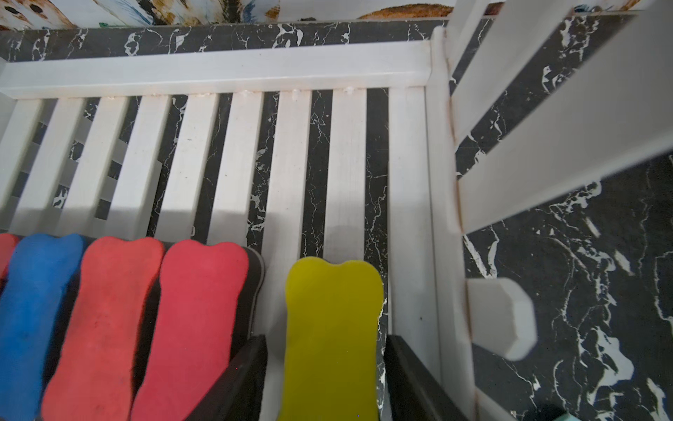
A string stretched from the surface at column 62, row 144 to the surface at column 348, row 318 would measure 7.9 inches.
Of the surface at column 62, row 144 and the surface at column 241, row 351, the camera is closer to the surface at column 241, row 351.
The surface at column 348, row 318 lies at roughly 3.4 inches from the camera.
